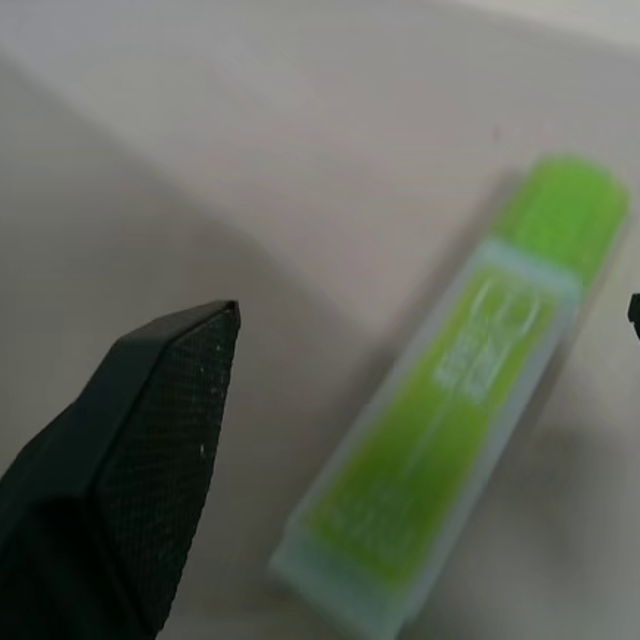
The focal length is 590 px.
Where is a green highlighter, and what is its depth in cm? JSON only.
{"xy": [372, 533], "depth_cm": 10.0}
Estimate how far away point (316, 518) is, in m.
0.102
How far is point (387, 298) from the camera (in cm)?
14.8
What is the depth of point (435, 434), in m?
0.111
